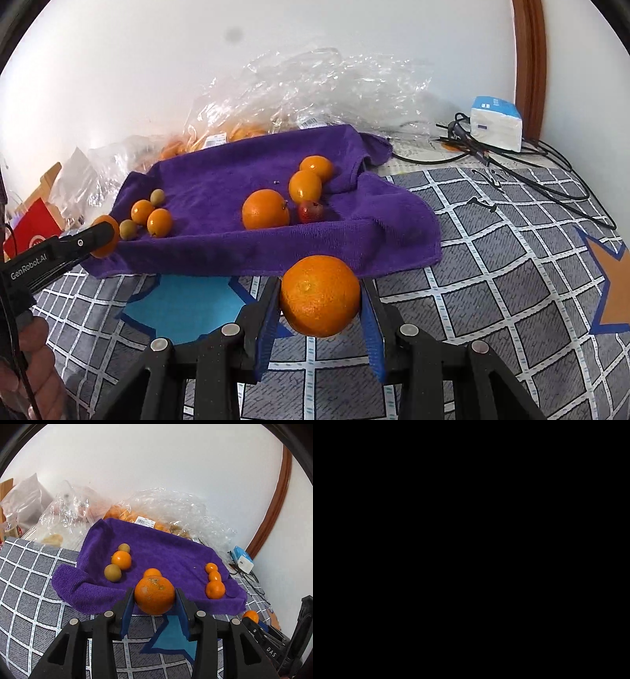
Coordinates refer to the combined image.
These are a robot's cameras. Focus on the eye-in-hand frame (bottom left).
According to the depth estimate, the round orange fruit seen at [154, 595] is 102 mm from the camera.
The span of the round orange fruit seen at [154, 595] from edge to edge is 39 mm.
